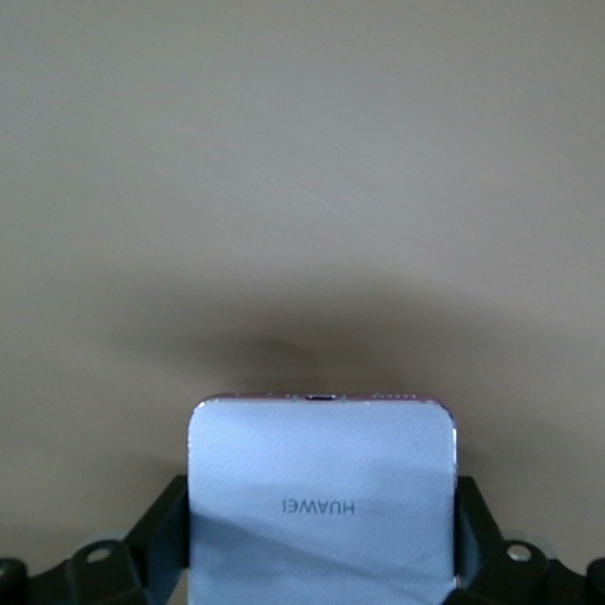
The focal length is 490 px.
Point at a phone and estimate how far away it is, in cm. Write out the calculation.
Pixel: (320, 494)
Edges: (189, 499), (453, 499)
Size in pixels = 453 - 189 = 264 px
Real size ≈ 7.1 cm
Distance from the camera = focal length · real size / size in pixels = 490 · 7.1 / 264 = 13.2 cm
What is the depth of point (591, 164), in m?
0.18
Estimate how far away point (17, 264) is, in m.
0.18
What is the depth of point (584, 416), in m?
0.19
